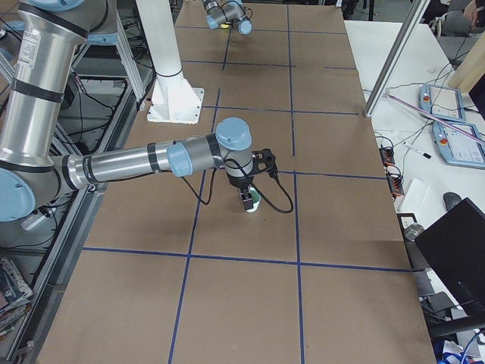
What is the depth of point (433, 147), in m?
1.458
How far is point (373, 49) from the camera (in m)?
1.986
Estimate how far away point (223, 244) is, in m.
1.049
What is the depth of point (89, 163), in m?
0.711
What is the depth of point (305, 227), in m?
1.088
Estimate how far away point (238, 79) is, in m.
1.624
